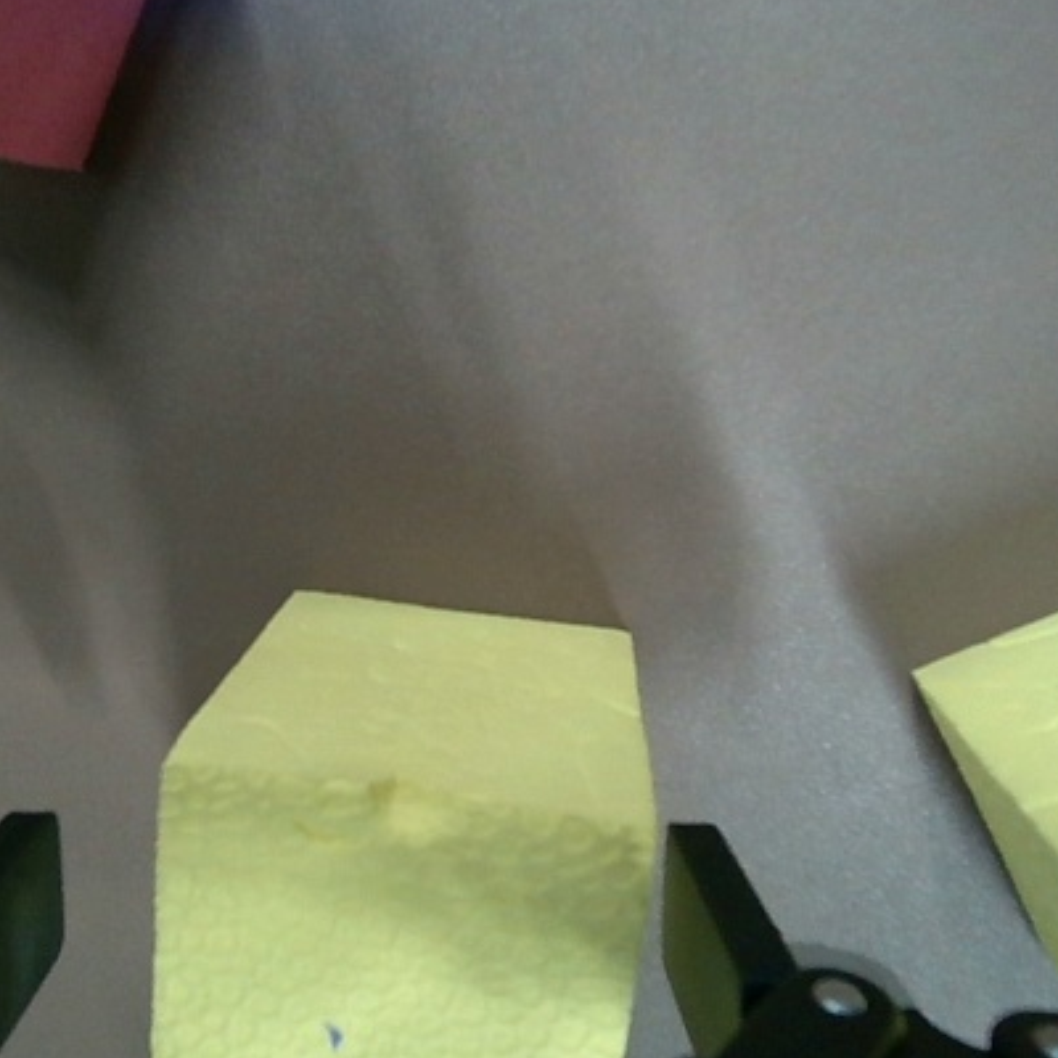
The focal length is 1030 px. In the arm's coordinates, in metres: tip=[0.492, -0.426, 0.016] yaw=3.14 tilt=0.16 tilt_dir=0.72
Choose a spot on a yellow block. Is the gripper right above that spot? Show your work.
Yellow block: pixel (408, 860)
Where the gripper would land: (364, 875)
Gap right in the picture ≈ 0.013 m
Gap up in the picture ≈ 0.028 m
Picture right, in the arm's axes = (cos(yaw), sin(yaw)) = (cos(3.14), sin(3.14)) = (-1.000, 0.002)
Picture up, in the arm's axes = (-sin(yaw), cos(yaw)) = (-0.002, -1.000)
Move = gap right × picture right + gap up × picture up = 0.013 × (-1.000, 0.002) + 0.028 × (-0.002, -1.000) = (-0.013, -0.028) m
New position = tip + move = (0.492, -0.426) + (-0.013, -0.028) = (0.479, -0.454) m
Distance to move = √((-0.013)² + (-0.028)²) = 0.031 m
Lined up (within 0.02 m)? 0.031 ≥ 0.02, so no
